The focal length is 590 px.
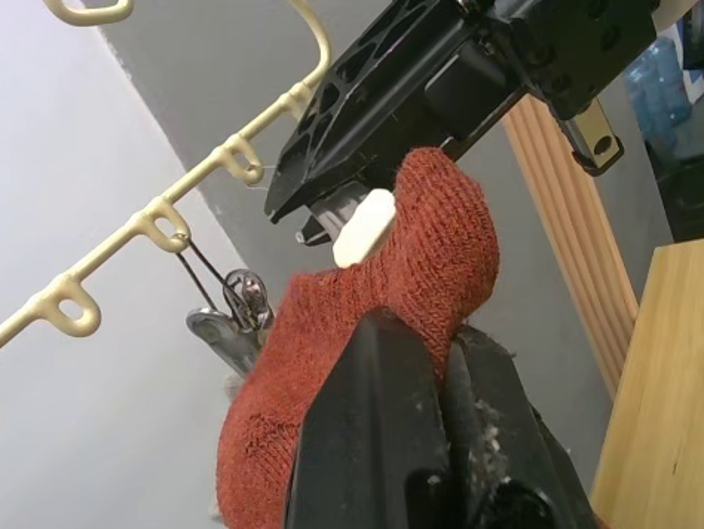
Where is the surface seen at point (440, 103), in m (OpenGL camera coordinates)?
(0.019, 0.035, -0.129)

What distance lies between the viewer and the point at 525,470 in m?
0.06

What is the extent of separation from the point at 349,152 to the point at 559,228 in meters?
0.33

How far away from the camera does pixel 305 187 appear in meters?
0.13

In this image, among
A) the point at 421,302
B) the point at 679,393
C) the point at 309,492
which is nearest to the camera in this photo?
the point at 309,492

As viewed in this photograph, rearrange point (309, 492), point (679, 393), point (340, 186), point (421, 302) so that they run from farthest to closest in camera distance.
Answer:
point (679, 393) > point (340, 186) > point (421, 302) > point (309, 492)

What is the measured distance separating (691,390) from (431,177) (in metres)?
0.37

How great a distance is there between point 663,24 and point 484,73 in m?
0.04

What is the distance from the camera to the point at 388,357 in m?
0.07

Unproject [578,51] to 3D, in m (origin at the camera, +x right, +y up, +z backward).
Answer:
(0.047, 0.044, -0.121)

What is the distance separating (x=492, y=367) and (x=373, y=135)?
2.66 inches

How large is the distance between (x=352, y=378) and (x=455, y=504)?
1.9cm

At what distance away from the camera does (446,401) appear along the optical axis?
2.86 inches

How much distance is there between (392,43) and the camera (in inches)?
4.96

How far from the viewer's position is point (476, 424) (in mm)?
65

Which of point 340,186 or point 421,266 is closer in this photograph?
point 421,266

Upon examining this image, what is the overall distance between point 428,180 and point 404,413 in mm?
42

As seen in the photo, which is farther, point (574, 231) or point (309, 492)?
point (574, 231)

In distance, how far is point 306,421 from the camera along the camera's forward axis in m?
0.07

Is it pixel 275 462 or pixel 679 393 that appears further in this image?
pixel 679 393

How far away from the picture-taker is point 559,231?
0.43 m

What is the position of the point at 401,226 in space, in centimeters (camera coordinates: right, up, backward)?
(0.8, 0.6, -9.6)

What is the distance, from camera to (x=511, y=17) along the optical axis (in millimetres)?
114
